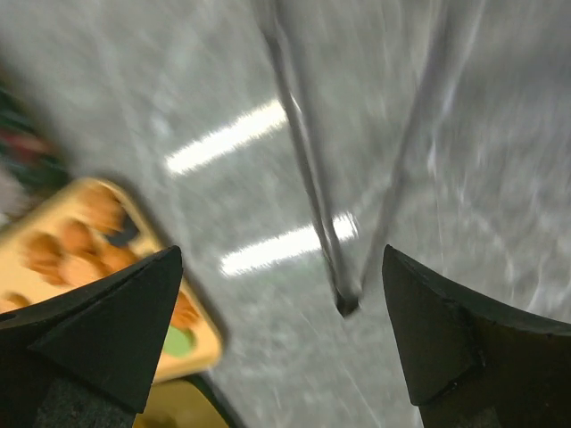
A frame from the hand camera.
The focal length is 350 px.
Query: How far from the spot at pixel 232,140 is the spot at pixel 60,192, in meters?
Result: About 0.191 meters.
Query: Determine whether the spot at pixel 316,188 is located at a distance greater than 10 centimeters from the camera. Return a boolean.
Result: True
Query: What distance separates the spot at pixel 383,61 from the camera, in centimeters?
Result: About 23.2 centimeters.
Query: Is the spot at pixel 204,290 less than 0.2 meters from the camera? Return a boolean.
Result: False
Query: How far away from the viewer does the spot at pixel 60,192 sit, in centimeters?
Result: About 33.8 centimeters.
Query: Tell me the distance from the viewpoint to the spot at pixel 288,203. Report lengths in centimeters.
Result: About 28.8 centimeters.
